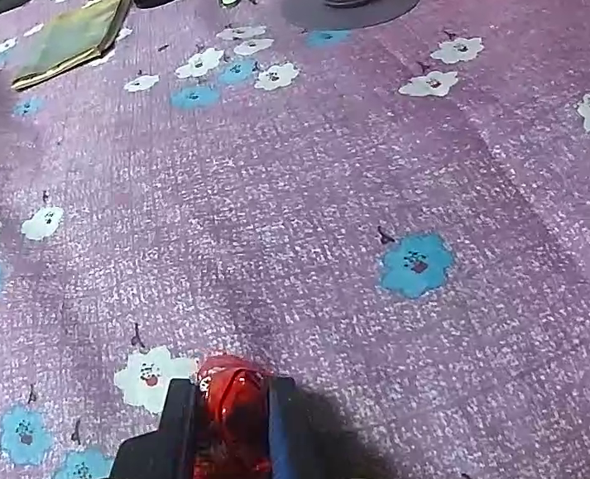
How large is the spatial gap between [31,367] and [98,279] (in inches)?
1.58

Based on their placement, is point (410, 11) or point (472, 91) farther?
point (410, 11)

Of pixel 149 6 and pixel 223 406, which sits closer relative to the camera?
pixel 223 406

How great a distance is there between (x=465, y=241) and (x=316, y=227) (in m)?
0.048

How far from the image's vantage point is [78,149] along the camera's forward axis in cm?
23.1

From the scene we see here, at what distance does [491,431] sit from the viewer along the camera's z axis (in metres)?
0.110

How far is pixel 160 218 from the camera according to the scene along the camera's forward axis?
184 millimetres

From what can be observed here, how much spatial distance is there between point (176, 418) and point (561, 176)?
13.8 cm

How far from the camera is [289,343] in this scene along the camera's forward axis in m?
0.138

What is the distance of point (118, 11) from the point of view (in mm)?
352

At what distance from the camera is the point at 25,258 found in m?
0.185

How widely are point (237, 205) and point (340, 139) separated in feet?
0.153

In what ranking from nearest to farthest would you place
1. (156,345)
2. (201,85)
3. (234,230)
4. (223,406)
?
(223,406) < (156,345) < (234,230) < (201,85)

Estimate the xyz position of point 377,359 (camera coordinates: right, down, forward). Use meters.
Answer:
(0.022, 0.031, 0.130)

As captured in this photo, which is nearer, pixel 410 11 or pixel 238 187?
pixel 238 187

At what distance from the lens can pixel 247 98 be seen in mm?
224

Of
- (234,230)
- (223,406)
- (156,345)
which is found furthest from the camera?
(234,230)

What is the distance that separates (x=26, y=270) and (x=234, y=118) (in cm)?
10.9

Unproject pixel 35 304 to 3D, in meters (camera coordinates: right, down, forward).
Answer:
(-0.094, 0.023, 0.168)

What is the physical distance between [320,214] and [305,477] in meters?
0.099

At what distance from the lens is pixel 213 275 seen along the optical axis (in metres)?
0.160

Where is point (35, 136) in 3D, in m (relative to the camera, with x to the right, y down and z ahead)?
(-0.144, -0.060, 0.257)

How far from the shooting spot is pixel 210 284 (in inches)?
6.24
